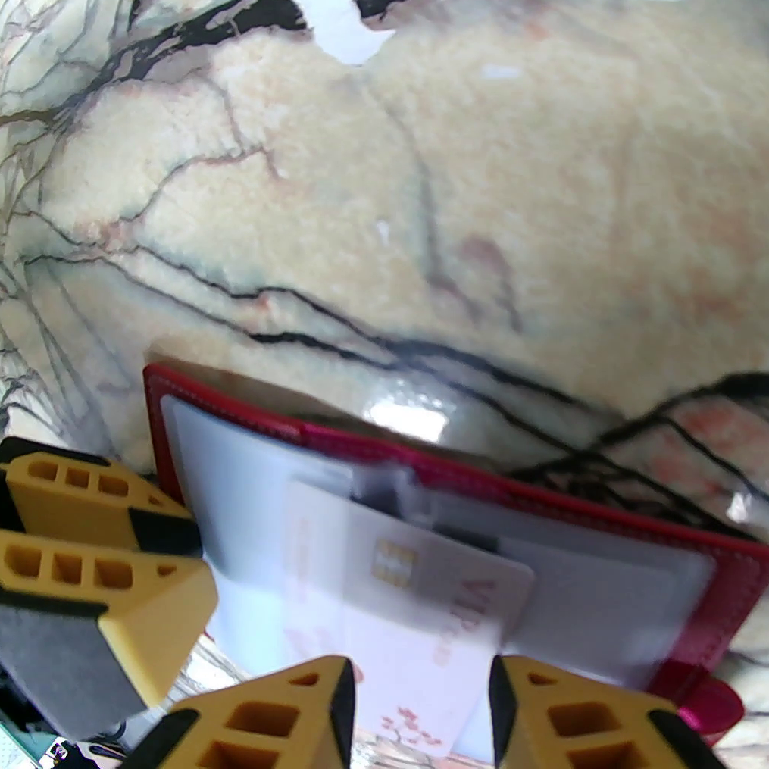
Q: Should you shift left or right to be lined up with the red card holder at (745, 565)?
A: Right.
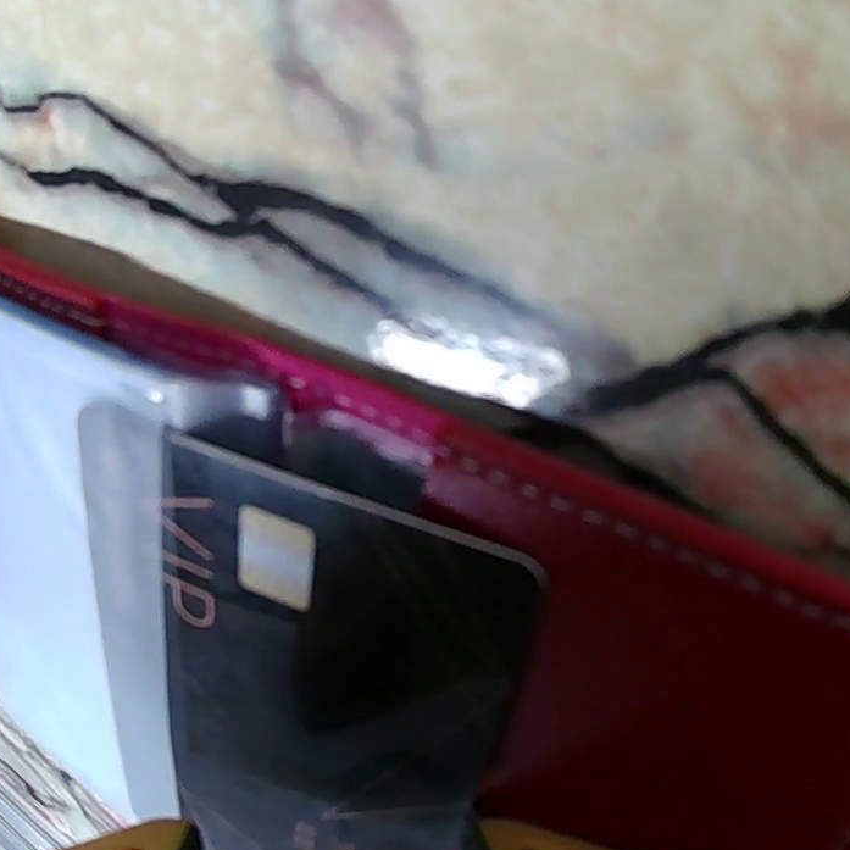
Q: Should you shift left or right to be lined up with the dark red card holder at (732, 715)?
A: Right.
